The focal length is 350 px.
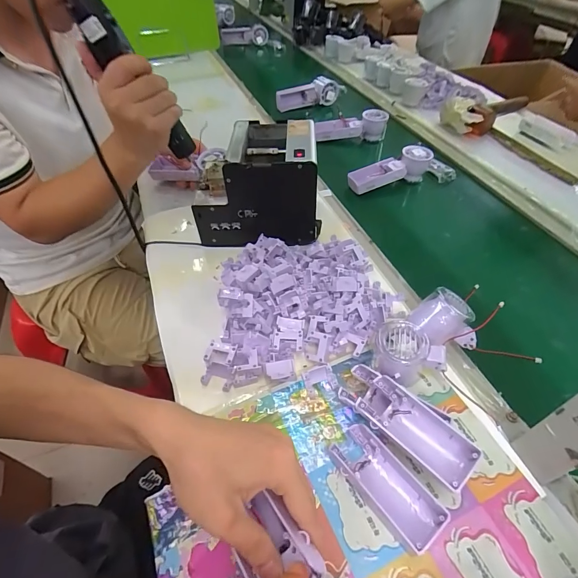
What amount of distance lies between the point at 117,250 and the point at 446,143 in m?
0.761

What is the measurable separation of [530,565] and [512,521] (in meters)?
0.031

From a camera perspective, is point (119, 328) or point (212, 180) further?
point (119, 328)

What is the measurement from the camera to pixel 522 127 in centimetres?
77.8

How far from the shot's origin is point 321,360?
16.39 inches

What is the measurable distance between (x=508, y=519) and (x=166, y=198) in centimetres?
66.9

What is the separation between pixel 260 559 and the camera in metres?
0.230

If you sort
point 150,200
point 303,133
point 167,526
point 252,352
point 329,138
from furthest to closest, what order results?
point 329,138
point 150,200
point 303,133
point 252,352
point 167,526

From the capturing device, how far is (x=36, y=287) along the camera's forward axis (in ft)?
2.324

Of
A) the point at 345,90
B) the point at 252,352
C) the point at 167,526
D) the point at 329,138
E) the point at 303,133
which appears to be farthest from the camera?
the point at 345,90

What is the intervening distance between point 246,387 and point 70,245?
0.520m

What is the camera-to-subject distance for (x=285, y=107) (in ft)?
3.189

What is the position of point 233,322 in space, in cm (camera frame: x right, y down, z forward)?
(-6.9, 4.2, 44.2)

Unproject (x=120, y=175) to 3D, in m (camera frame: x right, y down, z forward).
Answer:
(-0.282, -0.191, 0.594)

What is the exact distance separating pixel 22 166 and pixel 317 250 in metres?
0.446

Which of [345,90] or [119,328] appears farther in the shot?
[345,90]

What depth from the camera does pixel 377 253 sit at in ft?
1.826

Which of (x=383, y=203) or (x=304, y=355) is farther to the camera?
(x=383, y=203)

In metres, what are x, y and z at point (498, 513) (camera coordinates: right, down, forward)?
(0.190, 0.204, 0.322)

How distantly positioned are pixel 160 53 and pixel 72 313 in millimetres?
1135

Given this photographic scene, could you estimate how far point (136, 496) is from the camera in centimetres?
50.9

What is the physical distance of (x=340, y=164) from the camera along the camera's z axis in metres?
0.844

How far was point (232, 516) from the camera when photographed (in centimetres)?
22.4
